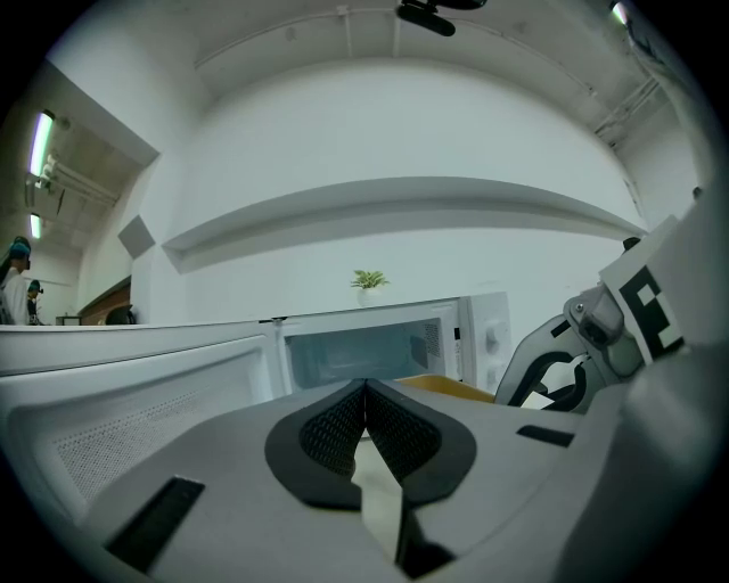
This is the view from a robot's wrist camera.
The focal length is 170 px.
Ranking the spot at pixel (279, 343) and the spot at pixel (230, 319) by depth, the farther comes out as the spot at pixel (230, 319).
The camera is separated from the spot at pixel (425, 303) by thirty centimetres.
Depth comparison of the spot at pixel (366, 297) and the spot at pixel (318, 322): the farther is the spot at pixel (366, 297).
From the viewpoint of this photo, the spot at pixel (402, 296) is sixty-nine centimetres away.
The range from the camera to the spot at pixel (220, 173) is sixty-four centimetres.
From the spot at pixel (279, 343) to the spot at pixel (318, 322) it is seven centimetres.
